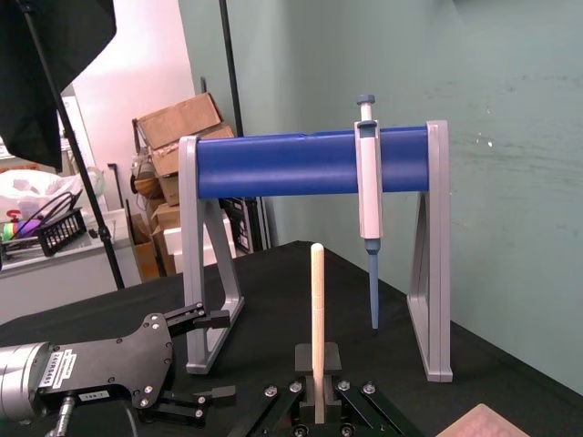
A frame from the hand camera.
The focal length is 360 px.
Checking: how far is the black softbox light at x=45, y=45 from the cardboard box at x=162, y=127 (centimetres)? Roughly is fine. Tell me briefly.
Around 71 cm, point to point.

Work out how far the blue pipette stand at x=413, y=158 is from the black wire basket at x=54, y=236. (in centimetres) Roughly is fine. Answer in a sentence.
I get 110 cm.

